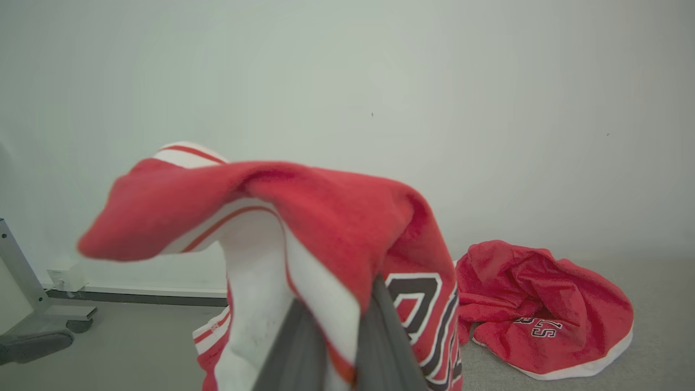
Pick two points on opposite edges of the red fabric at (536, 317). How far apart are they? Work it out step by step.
Physical size: about 12.5 cm
Edge pixels: (516, 366), (561, 259)
Apparent size = sqrt((561 - 516)^2 + (366 - 259)^2) = 116 px
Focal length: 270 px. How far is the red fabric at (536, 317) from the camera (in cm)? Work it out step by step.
Distance = focal length * physical size / apparent size = 270 * 12.5 / 116 = 29.1 cm
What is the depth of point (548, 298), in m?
0.286
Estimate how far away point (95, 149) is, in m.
0.684
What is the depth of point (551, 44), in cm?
52.4
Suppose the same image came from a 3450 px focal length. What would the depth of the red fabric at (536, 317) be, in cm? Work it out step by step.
Distance = focal length * physical size / apparent size = 3450 * 12.5 / 116 = 371.8 cm
